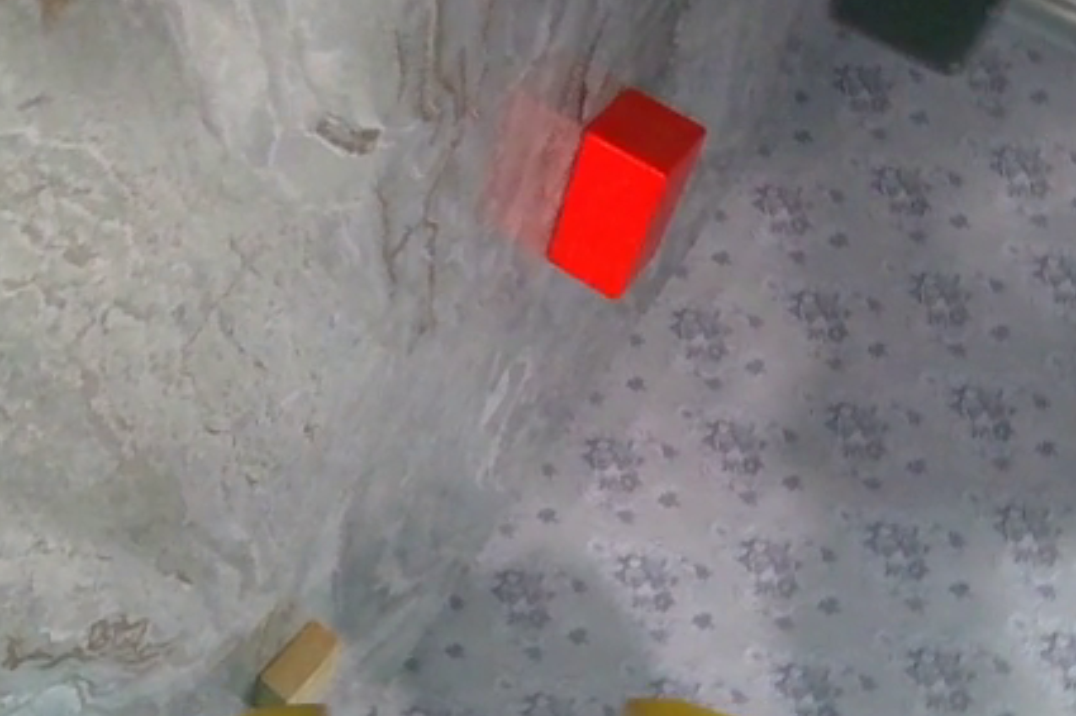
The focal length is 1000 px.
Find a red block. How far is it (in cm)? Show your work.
Position in the image: (636, 153)
Edge pixels: (580, 279), (660, 101)
Size in the image = sqrt((660 - 580)^2 + (279 - 101)^2) = 195 px
Physical size: about 6.4 cm
Depth = focal length * physical size / size in the image = 1000 * 6.4 / 195 = 32.8 cm
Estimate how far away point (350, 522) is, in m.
0.331
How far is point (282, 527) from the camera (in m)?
0.275
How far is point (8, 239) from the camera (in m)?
0.124
